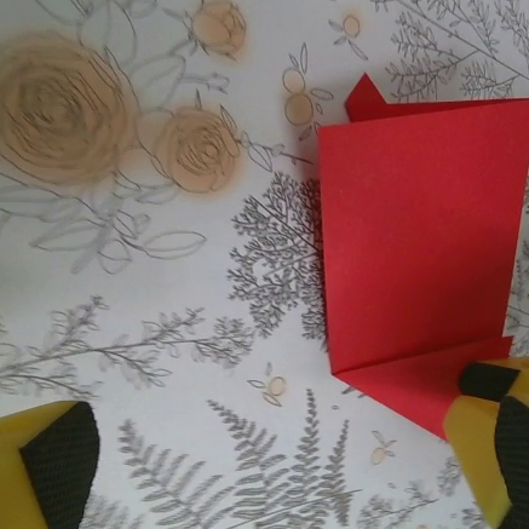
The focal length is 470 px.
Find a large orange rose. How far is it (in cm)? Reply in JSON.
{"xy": [59, 111], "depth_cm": 12.5}
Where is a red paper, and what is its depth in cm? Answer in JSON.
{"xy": [423, 179], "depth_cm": 17.7}
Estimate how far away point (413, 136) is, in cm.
16.9
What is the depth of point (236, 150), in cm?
15.7
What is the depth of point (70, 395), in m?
0.134
